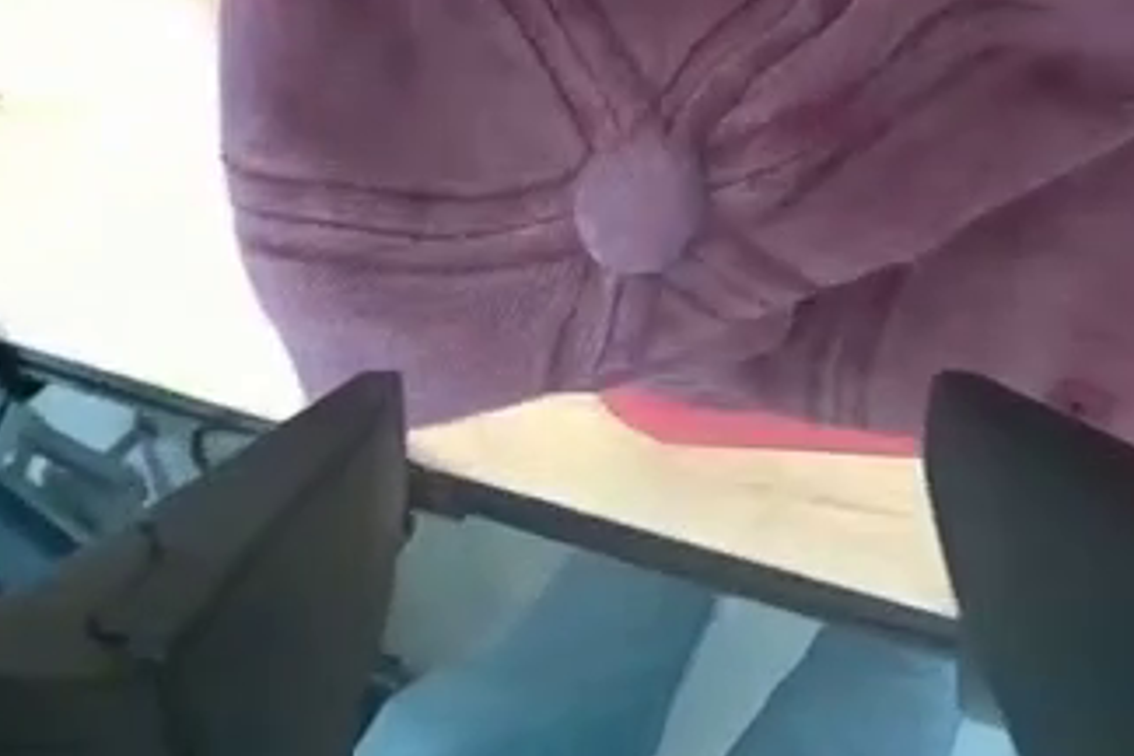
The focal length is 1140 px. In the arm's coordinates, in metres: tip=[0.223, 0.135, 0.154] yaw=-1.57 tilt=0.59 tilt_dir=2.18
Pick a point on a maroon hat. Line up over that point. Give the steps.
Maroon hat: at (859, 12)
Going straight down, the gripper lands at: (796, 234)
Error right in the picture ≈ 0.000 m
Error up in the picture ≈ 0.025 m
Picture right, in the arm's axes = (cos(yaw), sin(yaw)) = (cos(-1.57), sin(-1.57)) = (0.001, -1.000)
Picture up, in the arm's axes = (-sin(yaw), cos(yaw)) = (1.000, 0.001)
Move = error right · picture right + error up · picture up = 0.000 · (0.001, -1.000) + 0.025 · (1.000, 0.001) = (0.025, 0.000) m
New position = tip + move = (0.223, 0.135) + (0.025, 0.000) = (0.248, 0.135) m
Distance to move = √(0.025² + 0.000²) = 0.025 m
Lined up before moving (within 0.02 m)? 0.025 ≥ 0.02, so no
